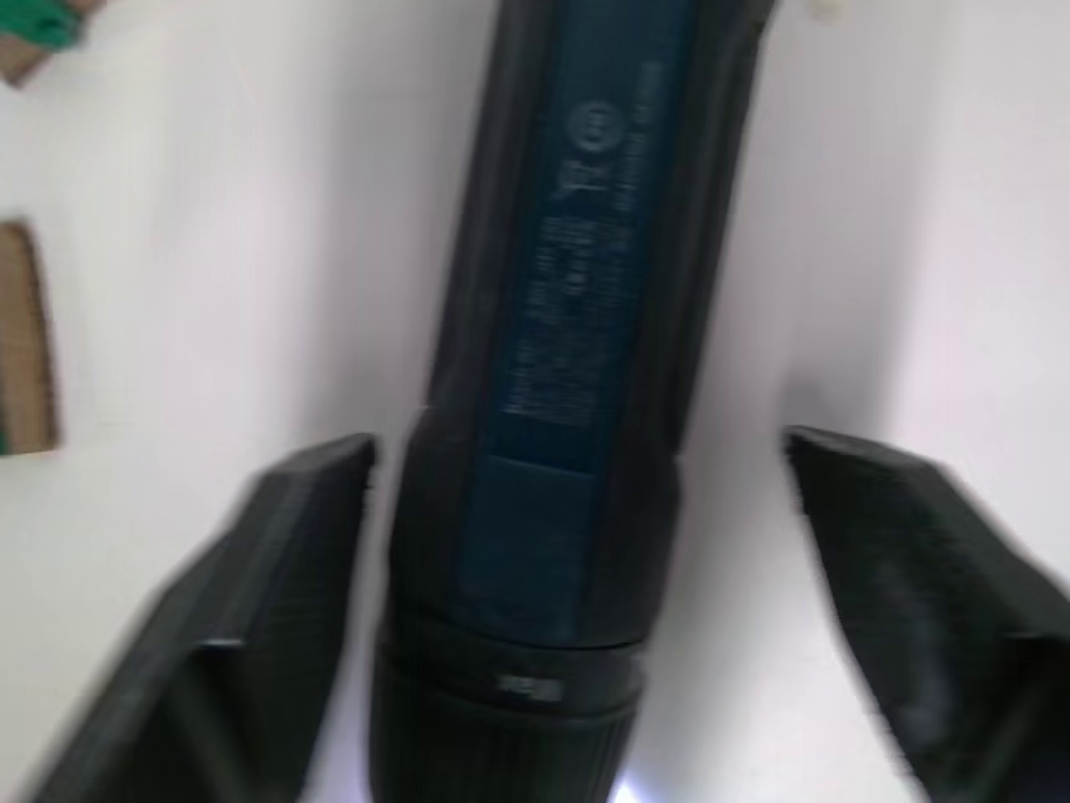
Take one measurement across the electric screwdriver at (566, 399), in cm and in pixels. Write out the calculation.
True span ≈ 3.2 cm
Edges: (432, 374), (684, 422)
Span in pixels = sqrt((684 - 432)^2 + (422 - 374)^2) = 257 px
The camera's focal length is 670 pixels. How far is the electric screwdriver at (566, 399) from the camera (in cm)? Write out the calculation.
Distance = focal length * true span / span in pixels = 670 * 3.2 / 257 = 8.3 cm
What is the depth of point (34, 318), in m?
0.12
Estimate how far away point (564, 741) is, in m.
0.08
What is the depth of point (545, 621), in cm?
7.9
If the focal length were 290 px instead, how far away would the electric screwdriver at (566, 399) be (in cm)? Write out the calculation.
Distance = focal length * true span / span in pixels = 290 * 3.2 / 257 = 3.6 cm
